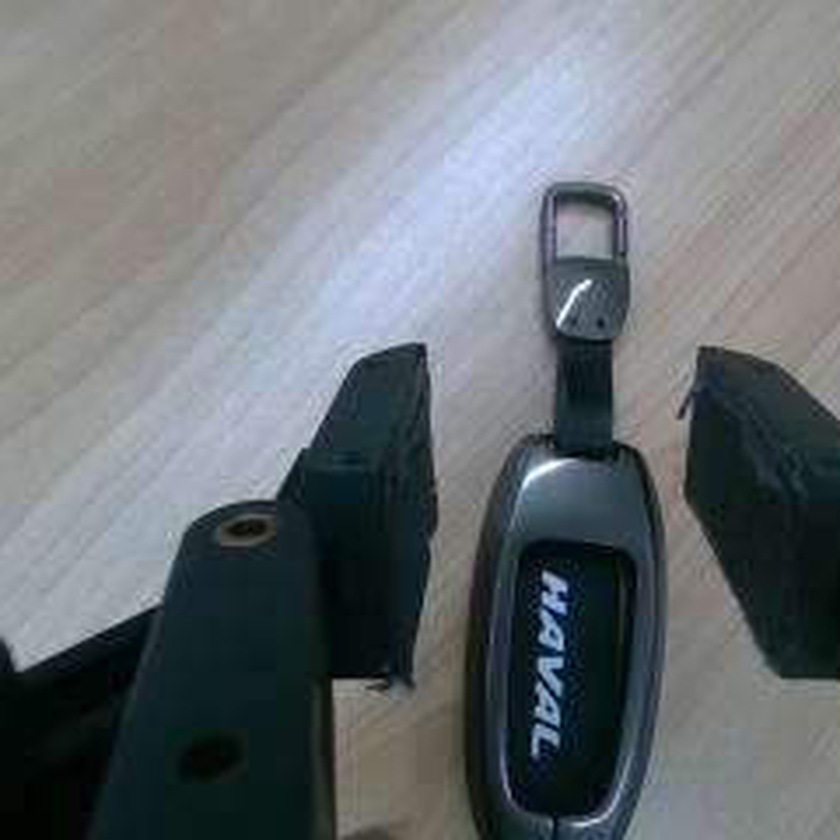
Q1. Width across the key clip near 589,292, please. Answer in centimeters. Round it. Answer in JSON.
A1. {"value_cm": 2}

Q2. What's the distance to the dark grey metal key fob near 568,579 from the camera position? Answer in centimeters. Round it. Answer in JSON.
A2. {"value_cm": 16}

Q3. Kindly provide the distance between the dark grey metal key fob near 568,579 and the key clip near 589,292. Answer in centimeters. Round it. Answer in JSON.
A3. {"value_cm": 7}

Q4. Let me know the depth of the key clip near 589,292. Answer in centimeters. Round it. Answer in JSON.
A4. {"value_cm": 18}

